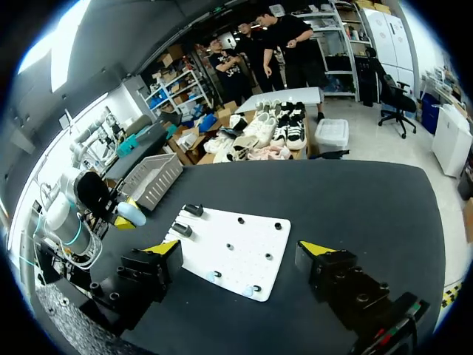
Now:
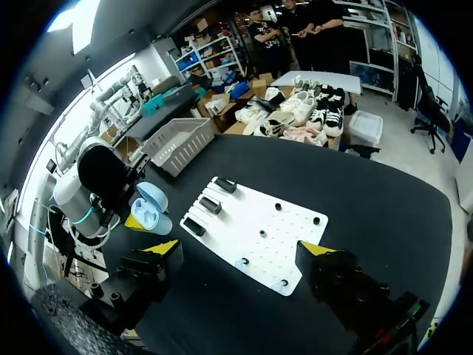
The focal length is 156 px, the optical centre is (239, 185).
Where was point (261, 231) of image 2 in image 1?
[228, 245]
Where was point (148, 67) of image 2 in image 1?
[121, 107]
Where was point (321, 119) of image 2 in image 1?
[283, 136]
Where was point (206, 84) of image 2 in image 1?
[176, 120]
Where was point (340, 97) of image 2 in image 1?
[300, 111]
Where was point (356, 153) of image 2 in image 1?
[326, 160]
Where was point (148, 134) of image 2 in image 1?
[126, 174]
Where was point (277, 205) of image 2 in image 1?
[239, 219]
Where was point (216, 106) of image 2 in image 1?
[187, 141]
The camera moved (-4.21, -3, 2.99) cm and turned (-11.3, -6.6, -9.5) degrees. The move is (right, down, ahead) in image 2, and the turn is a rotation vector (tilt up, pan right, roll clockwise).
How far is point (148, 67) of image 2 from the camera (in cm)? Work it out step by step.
Match in image 1: (121, 107)
Lens distortion: too large to triangulate
Depth by eye ≈ 300.7 cm
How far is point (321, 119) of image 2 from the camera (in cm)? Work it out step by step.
Match in image 1: (283, 136)
Lens distortion: too large to triangulate
Depth by eye ≈ 70.9 cm
